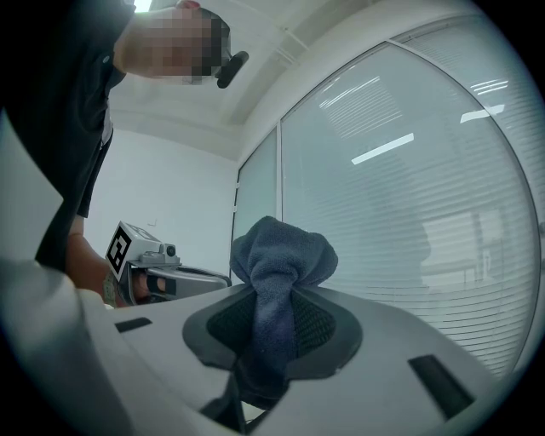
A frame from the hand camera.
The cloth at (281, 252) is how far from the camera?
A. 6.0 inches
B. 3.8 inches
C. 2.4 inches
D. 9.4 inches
B.
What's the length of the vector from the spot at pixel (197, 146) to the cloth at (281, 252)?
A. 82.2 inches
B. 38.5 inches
A.
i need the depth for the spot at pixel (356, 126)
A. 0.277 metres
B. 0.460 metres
B.
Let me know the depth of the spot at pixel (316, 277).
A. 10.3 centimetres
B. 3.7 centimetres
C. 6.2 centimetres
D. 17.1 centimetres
A.
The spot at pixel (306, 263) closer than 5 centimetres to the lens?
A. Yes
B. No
B.
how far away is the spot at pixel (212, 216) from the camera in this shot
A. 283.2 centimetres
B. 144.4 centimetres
B.
